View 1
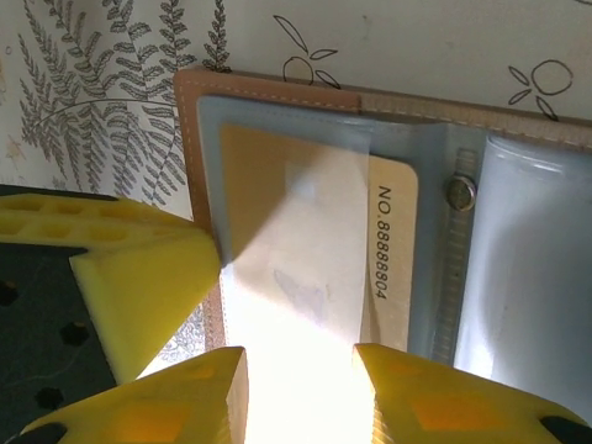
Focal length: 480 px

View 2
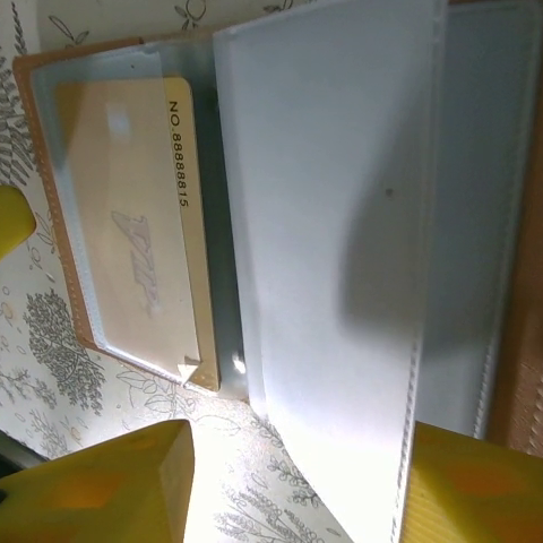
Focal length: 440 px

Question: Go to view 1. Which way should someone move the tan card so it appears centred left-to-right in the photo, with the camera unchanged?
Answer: left

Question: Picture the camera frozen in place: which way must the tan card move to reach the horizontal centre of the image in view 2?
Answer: right

